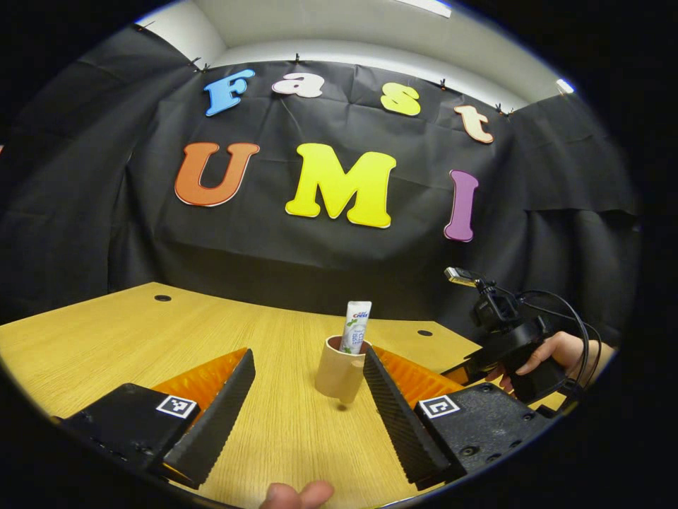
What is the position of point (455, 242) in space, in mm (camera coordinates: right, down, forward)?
(446, -55, 784)

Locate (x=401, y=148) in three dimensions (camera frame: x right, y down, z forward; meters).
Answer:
(0.245, -0.453, 0.746)

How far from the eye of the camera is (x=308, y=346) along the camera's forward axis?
17.89 inches

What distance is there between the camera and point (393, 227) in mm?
747

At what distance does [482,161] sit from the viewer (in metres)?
0.78

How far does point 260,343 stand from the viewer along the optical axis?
418mm

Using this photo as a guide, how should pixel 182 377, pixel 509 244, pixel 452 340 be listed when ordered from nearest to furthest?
pixel 182 377, pixel 452 340, pixel 509 244

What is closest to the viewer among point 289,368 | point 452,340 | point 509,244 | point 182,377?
point 182,377

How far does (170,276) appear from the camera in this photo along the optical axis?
2.088 ft

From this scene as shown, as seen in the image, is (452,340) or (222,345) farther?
(452,340)

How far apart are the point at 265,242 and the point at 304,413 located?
571 mm

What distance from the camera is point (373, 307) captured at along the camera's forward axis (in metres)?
0.76

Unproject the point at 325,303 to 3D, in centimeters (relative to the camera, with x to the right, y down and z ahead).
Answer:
(-4.4, 18.5, 73.1)

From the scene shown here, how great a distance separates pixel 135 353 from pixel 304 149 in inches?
31.35

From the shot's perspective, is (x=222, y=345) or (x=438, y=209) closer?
(x=222, y=345)

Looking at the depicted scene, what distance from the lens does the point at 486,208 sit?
77.6 cm

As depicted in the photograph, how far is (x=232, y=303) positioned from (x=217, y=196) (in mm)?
406

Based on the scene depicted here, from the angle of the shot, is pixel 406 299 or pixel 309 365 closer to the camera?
pixel 309 365

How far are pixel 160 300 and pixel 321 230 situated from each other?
559mm

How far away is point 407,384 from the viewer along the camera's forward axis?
0.309 ft

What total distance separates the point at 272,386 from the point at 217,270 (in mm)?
520

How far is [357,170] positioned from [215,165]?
0.50m

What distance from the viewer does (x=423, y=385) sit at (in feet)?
0.30
